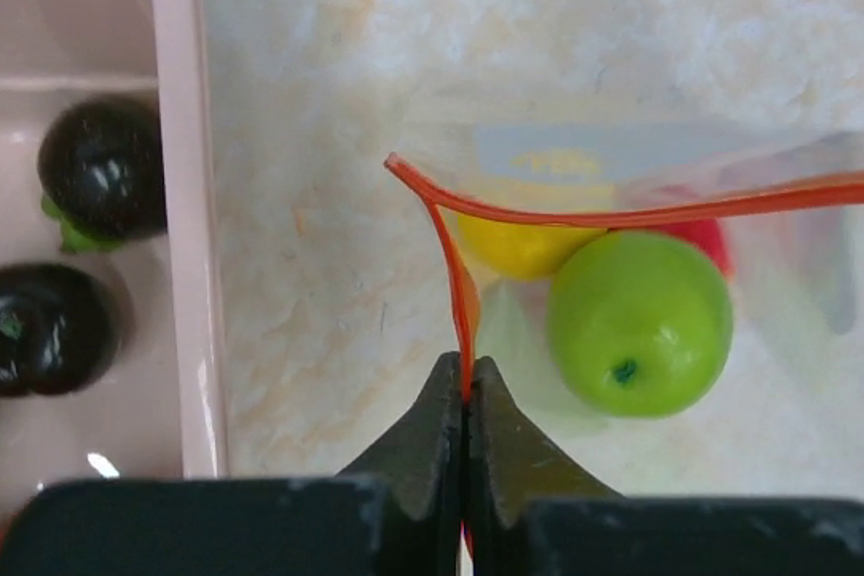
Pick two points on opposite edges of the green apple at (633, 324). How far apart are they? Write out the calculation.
Real size ≈ 7.6 cm
Edge pixels: (547, 324), (732, 324)
Size in the image = 732 - 547 = 185 px
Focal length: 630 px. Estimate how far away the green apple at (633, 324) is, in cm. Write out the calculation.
Depth = focal length × real size / size in the image = 630 × 7.6 / 185 = 25.9 cm
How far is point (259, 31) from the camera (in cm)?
33.3
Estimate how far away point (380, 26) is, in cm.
34.6
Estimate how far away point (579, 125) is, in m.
0.37
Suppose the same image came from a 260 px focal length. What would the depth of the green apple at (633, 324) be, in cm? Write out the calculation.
Depth = focal length × real size / size in the image = 260 × 7.6 / 185 = 10.7 cm
